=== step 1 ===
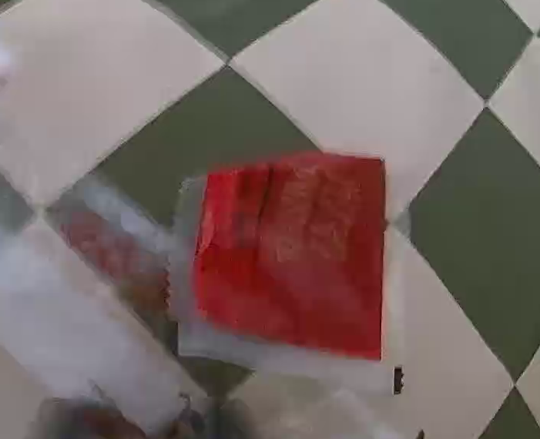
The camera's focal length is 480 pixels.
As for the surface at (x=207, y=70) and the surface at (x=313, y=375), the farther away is the surface at (x=207, y=70).
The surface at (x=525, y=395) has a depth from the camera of 15.1 centimeters.
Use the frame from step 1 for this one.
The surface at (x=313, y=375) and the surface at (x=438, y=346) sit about 4.8 centimeters from each other.
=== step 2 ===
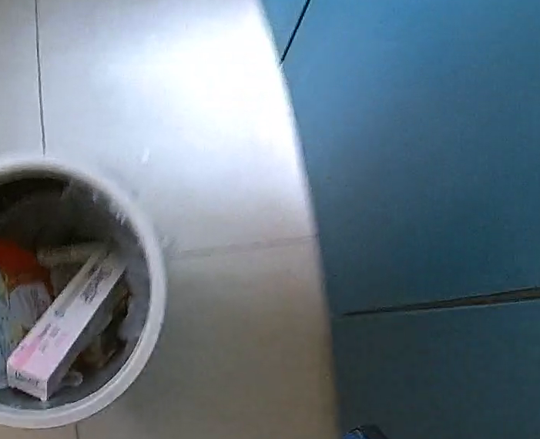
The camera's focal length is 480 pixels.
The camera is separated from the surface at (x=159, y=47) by 69.8 centimeters.
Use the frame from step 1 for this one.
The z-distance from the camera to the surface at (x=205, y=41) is 15.5 centimeters.
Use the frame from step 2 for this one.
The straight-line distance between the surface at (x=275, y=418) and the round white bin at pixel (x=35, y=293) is 36.5 centimeters.
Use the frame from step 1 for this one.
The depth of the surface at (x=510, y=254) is 16.5 centimeters.
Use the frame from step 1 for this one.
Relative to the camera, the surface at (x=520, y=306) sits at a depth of 16.0 centimeters.
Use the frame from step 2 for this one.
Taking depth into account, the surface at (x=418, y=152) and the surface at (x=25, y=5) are 68.4 centimeters apart.
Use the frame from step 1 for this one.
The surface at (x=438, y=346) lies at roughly 14.6 centimeters from the camera.
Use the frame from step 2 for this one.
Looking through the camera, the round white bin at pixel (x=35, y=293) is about 45.1 centimeters away.
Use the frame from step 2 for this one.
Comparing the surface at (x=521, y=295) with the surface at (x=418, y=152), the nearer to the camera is the surface at (x=521, y=295).
